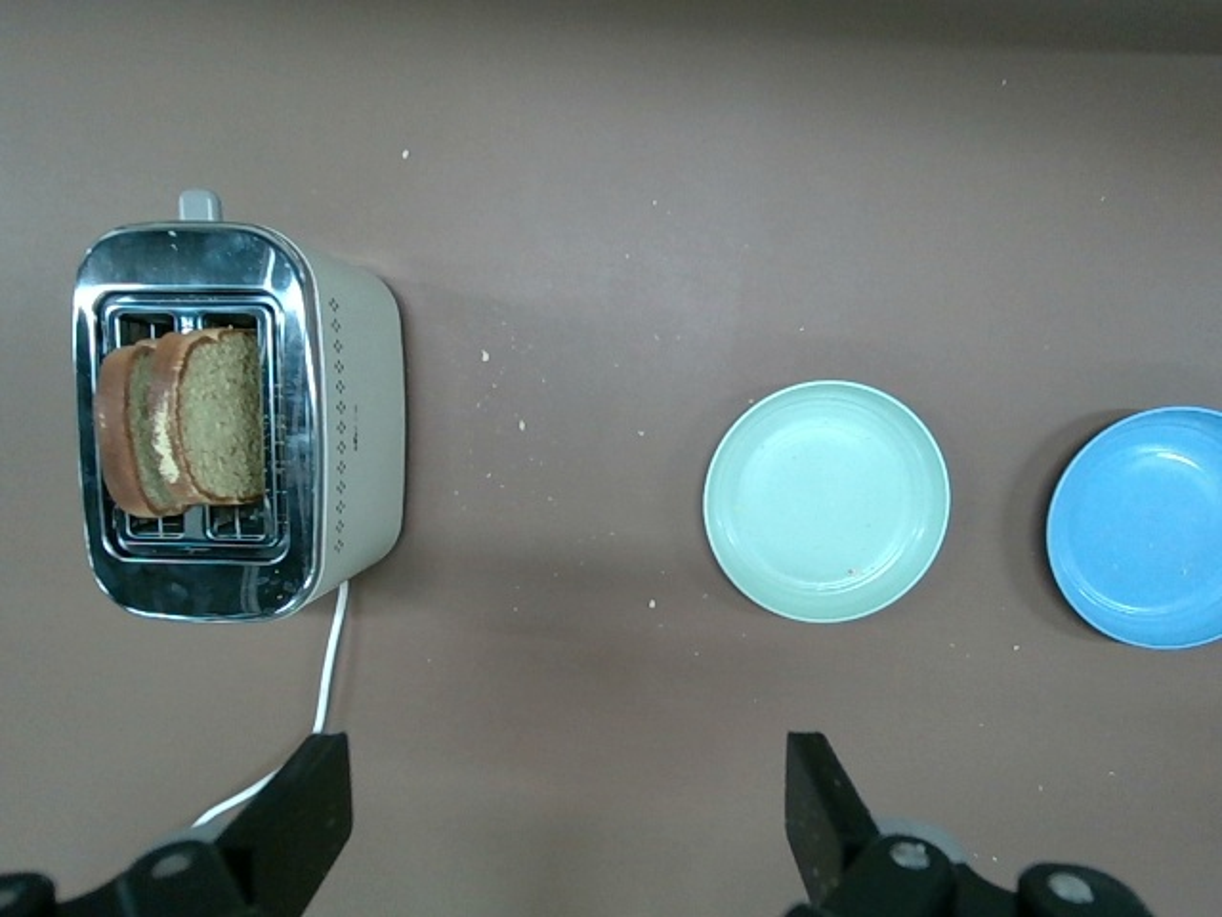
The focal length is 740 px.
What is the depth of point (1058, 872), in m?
0.10
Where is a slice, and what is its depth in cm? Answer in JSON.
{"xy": [138, 488], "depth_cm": 41.7}
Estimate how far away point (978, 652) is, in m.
0.63
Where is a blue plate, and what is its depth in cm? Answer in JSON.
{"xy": [1135, 514], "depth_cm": 60.6}
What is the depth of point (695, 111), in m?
0.60
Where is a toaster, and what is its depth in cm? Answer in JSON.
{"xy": [252, 562], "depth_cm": 45.7}
